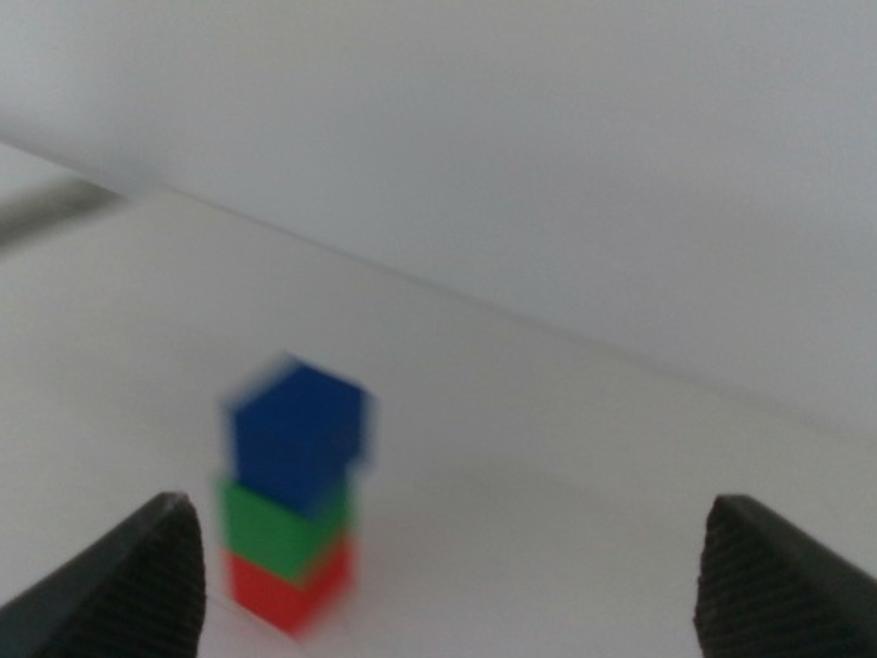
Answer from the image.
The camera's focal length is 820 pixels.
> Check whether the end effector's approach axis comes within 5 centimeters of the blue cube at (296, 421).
No.
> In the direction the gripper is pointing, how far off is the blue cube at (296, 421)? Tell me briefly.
About 24.4 centimeters along the axis.
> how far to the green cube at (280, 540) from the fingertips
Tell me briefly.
Approximately 30.8 centimeters.
